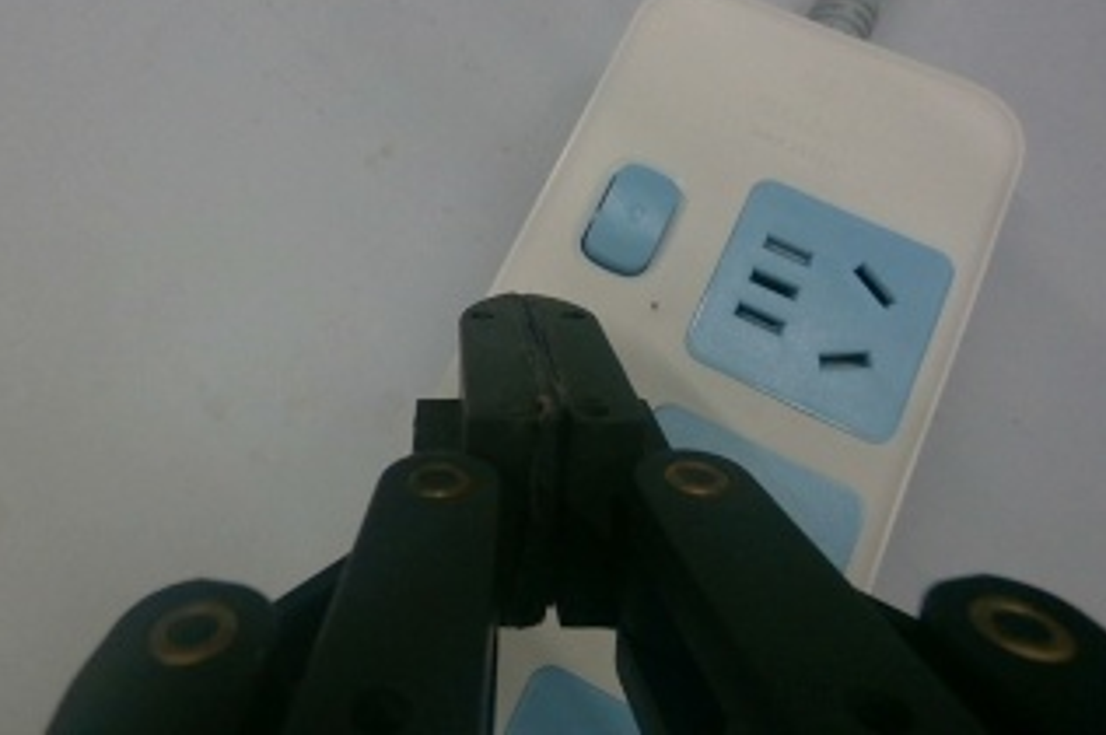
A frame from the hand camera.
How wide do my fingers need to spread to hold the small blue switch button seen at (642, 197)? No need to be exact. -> Best guess: 1 centimetre.
